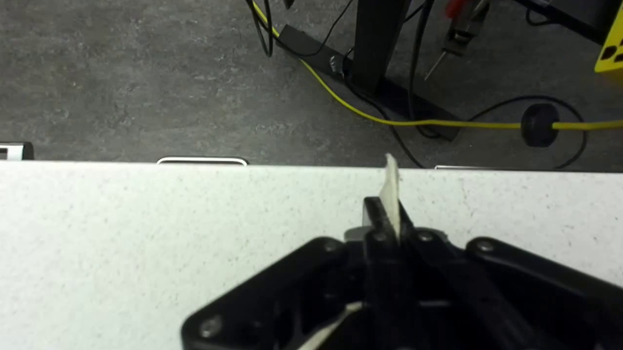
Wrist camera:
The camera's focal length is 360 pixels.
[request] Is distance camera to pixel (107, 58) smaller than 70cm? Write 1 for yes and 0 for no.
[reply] 0
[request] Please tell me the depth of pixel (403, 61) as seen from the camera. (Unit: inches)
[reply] Approximately 44.8in.
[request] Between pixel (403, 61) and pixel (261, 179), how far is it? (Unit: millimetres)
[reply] Approximately 993mm.
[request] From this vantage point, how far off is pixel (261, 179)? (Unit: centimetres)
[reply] Approximately 27.5cm.
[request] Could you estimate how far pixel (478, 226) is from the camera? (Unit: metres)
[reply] About 0.257m.
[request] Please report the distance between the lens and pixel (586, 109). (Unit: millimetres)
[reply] It's about 1096mm away.
